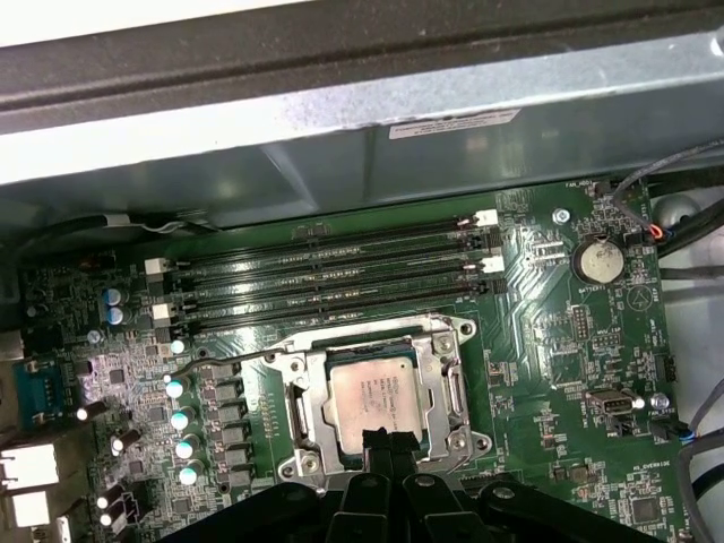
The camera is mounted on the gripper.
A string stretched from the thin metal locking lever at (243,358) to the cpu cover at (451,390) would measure 9.8cm.
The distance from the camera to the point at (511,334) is 21.2cm.
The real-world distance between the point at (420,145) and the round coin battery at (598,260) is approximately 13.0cm.
